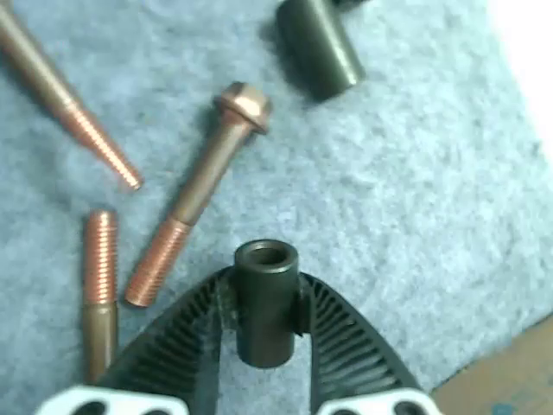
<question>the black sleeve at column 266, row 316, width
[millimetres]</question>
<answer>About 18 mm</answer>
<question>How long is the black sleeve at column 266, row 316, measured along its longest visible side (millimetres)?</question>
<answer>About 38 mm</answer>
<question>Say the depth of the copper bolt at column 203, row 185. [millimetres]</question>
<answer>About 120 mm</answer>
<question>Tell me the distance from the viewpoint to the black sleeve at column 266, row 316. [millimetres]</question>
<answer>About 109 mm</answer>
